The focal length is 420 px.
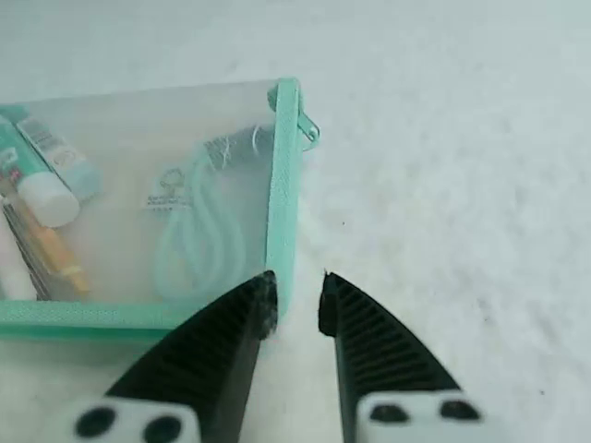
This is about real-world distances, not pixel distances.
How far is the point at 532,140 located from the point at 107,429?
0.798 feet

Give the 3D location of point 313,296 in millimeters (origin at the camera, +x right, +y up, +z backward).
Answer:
(4, -34, -189)

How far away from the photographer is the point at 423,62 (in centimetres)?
27.3

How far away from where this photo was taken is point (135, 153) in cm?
23.9

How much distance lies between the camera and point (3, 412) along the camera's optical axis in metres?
0.166

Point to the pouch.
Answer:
(282, 185)

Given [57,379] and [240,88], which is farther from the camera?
[240,88]

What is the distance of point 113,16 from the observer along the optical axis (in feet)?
1.026

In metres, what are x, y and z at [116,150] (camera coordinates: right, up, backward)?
(-0.108, 0.041, -0.241)

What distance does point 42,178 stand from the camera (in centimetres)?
20.1

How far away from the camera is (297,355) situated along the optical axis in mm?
176

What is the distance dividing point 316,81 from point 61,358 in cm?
20.6

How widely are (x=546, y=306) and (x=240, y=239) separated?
0.139 meters

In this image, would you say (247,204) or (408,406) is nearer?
(408,406)

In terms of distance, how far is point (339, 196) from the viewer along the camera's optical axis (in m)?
0.219

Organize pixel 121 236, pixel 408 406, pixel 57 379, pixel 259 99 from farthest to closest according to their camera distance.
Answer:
pixel 259 99, pixel 121 236, pixel 57 379, pixel 408 406

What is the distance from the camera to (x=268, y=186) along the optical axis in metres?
0.225

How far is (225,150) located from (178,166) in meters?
0.028
